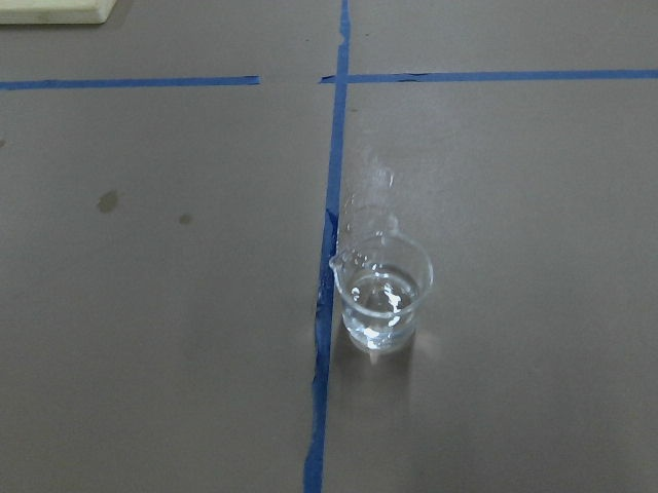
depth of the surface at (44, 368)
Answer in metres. Looks like 0.290 metres.
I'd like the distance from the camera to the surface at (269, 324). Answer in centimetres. It's 29.5 centimetres away.
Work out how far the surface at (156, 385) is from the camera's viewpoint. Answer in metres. Close to 0.280 metres.
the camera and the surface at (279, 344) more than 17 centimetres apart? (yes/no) yes
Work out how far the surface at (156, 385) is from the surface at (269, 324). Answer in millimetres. It comes to 75 millimetres.
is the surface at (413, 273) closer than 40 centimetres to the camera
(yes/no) yes
